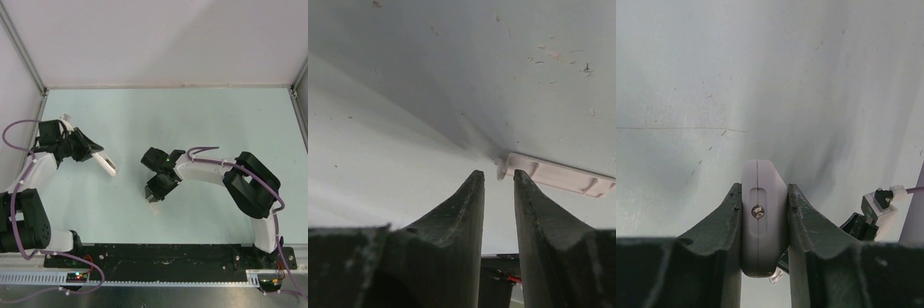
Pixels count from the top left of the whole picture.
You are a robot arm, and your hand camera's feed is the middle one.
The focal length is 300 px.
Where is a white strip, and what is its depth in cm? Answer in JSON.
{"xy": [558, 174], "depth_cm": 15.1}
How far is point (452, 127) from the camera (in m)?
0.137
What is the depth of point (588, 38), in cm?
8.4
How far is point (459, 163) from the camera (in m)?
0.166
